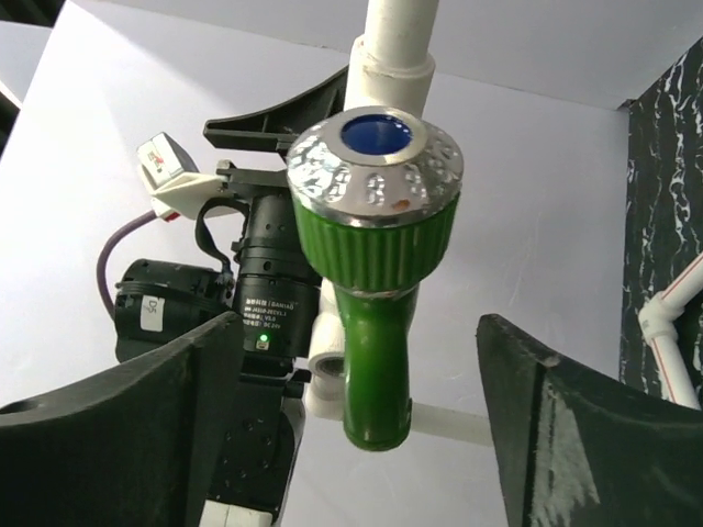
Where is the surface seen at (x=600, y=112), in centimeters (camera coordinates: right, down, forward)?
(42.9, -26.1, 79.1)

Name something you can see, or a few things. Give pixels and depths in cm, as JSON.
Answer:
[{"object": "green faucet", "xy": [377, 276], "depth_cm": 10.4}]

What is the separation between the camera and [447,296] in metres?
0.701

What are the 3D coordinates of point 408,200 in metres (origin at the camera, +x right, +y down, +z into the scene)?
(0.011, -0.012, 0.093)

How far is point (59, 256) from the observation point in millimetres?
712

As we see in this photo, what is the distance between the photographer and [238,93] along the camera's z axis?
2.580 ft

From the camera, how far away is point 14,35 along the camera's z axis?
1000mm

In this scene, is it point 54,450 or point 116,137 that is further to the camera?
point 116,137

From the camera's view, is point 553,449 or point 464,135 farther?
point 464,135

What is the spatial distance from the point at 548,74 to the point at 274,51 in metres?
0.452

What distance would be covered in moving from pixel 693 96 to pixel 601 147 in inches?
7.93

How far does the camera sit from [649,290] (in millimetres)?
586

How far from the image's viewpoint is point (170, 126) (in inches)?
30.25

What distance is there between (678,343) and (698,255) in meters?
0.107

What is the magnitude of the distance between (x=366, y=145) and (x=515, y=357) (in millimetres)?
59

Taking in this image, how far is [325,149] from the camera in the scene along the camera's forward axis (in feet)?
0.320

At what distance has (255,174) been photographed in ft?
1.050

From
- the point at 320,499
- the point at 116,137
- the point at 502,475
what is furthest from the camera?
the point at 116,137
